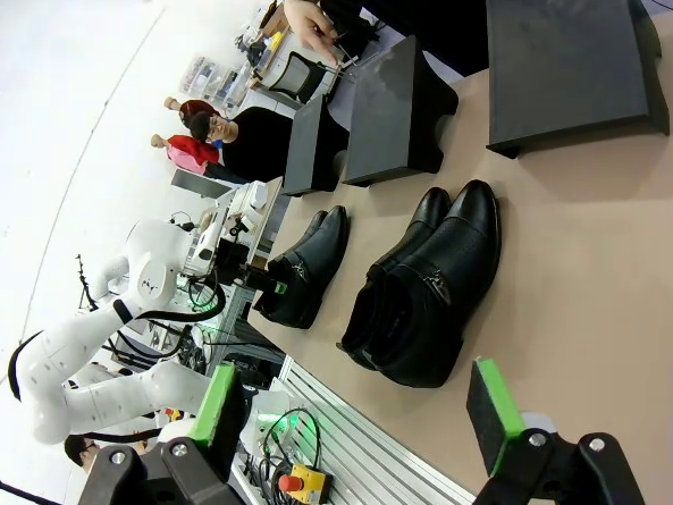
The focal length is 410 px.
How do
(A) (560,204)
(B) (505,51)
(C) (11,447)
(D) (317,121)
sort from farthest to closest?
(C) (11,447), (D) (317,121), (B) (505,51), (A) (560,204)

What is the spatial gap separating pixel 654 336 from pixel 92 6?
20.621 ft

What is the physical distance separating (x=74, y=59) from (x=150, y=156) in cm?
174.5

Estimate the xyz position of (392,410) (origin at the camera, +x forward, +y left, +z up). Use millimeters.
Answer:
(526, -75, -214)

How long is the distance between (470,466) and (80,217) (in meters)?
5.258

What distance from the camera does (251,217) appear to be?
2.260 m

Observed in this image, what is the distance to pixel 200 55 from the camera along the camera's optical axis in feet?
16.829

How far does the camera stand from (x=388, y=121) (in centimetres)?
67.6

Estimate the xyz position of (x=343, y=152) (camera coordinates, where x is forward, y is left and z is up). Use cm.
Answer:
(101.4, -1.7, 25.2)

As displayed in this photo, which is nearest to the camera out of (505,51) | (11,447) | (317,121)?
(505,51)

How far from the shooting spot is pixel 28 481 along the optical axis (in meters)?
2.968

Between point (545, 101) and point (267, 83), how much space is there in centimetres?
450.9

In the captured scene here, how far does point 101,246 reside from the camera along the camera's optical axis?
15.055ft

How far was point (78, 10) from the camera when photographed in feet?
13.255

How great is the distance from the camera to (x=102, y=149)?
14.757ft

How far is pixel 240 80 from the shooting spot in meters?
5.383

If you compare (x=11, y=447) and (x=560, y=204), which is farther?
(x=11, y=447)

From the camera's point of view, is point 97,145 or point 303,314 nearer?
point 303,314

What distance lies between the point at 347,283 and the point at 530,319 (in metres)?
0.416

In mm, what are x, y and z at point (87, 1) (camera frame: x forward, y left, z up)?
(4097, 3384, 3431)

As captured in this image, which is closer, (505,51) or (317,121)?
(505,51)

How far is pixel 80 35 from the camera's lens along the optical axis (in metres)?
4.114

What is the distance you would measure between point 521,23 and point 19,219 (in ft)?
17.506
